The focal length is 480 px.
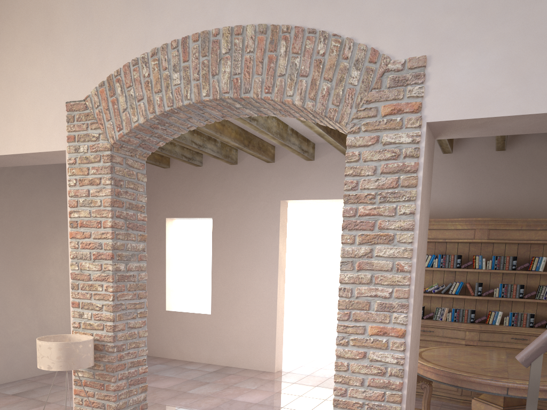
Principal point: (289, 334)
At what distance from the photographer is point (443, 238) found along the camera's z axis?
204 inches

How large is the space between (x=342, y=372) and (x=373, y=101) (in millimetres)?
1583

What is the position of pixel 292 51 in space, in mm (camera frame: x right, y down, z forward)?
(18, -1683, 2880)

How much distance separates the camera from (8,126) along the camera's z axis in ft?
12.7

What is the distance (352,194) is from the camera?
284cm

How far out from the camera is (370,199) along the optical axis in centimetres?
281

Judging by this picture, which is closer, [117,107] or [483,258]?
[117,107]

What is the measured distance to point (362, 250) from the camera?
9.37ft

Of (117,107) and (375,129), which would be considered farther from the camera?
(117,107)

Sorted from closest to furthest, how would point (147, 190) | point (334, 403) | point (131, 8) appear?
point (334, 403), point (131, 8), point (147, 190)

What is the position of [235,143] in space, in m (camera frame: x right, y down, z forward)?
(-0.58, -2.05, 5.22)

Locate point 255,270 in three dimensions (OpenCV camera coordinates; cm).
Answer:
(-45, -85, 640)

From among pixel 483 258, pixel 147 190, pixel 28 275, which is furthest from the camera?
pixel 147 190

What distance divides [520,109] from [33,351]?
5504 millimetres

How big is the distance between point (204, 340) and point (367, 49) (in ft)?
15.6

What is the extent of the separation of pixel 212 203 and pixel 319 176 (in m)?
1.55

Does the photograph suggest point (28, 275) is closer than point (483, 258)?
No

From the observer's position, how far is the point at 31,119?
3.78 meters

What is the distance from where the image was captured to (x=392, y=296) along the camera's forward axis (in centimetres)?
283

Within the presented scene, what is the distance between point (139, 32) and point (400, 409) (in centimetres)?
305

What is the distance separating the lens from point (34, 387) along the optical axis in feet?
17.4

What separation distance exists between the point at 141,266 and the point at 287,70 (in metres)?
1.86

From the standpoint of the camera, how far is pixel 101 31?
3.42 meters
